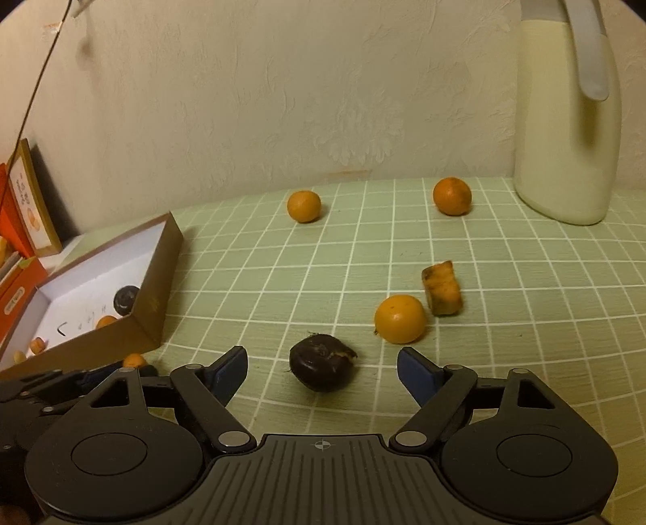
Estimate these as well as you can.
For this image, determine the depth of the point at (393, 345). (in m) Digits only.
0.201
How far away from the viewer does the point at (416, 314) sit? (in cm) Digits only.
18.5
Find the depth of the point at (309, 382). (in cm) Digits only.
18.0
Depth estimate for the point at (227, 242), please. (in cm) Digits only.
36.3
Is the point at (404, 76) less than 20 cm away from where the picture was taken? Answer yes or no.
no
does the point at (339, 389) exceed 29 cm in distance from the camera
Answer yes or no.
no
